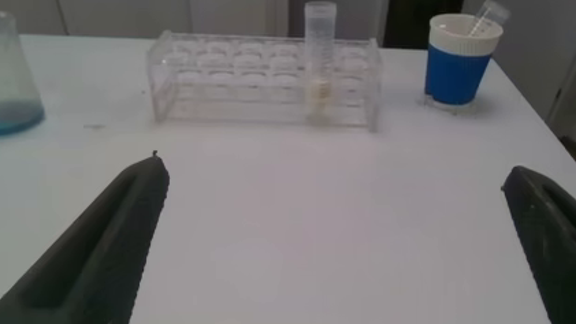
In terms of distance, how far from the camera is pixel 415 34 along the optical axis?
2.61 metres

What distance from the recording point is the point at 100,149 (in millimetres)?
447

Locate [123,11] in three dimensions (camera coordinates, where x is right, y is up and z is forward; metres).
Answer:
(-0.503, 0.459, 1.407)

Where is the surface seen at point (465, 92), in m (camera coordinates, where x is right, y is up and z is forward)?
(0.204, 0.079, 0.509)

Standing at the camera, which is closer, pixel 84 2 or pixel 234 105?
pixel 234 105

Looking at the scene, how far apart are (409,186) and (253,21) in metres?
0.88

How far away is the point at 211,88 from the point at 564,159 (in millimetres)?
366

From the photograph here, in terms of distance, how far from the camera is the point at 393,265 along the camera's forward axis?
32.5 centimetres

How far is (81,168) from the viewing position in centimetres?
42.0

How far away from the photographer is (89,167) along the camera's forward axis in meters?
0.42

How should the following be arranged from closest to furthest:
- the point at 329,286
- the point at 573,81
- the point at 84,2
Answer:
the point at 329,286, the point at 84,2, the point at 573,81

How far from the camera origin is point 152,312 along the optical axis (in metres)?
0.29

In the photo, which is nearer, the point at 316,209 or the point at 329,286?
the point at 329,286

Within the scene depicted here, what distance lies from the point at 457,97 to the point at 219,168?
0.29 meters

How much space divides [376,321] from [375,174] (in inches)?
6.42

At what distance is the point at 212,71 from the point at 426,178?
9.43 inches

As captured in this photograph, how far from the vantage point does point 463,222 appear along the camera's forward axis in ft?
1.19

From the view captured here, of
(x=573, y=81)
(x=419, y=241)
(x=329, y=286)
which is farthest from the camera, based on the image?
(x=573, y=81)

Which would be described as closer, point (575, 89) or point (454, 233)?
point (454, 233)

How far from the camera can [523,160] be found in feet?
1.44

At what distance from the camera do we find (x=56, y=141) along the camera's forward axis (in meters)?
0.46

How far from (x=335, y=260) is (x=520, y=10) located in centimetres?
145.1

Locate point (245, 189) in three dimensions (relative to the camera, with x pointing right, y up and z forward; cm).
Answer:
(-3.8, -2.5, 39.7)
